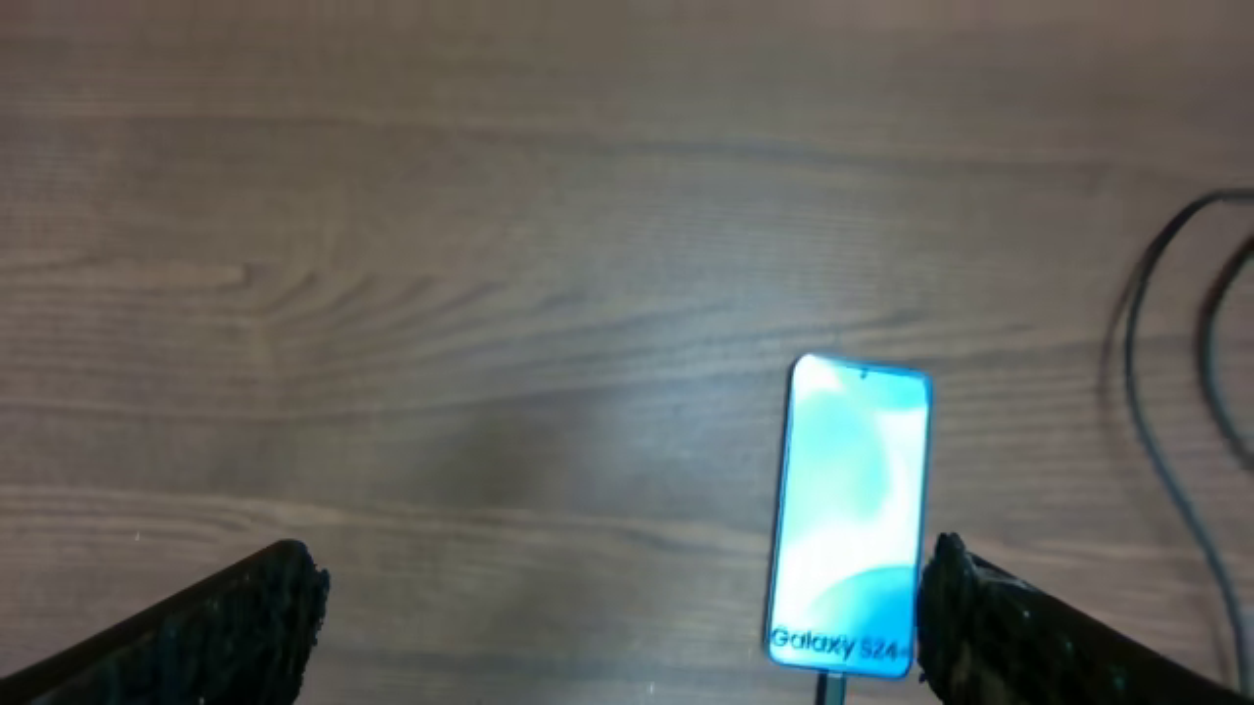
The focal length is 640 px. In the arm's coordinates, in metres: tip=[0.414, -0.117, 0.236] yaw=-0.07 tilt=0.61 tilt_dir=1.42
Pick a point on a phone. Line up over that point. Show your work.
Phone: at (859, 404)
Where the gripper would land: (600, 487)
Offset right in the image ≈ 0.137 m
Offset up in the image ≈ 0.045 m
Image right, in the arm's axes = (cos(yaw), sin(yaw)) = (cos(-0.07), sin(-0.07)) = (0.998, -0.070)
Image up, in the arm's axes = (-sin(yaw), cos(yaw)) = (0.070, 0.998)
Move = offset right × image right + offset up × image up = 0.137 × (0.998, -0.070) + 0.045 × (0.070, 0.998) = (0.140, 0.035) m
New position = tip + move = (0.414, -0.117) + (0.140, 0.035) = (0.554, -0.082) m
Length of the move = √(0.140² + 0.035²) = 0.144 m
Lined up to begin with (within 0.02 m)? 0.144 ≥ 0.02, so no
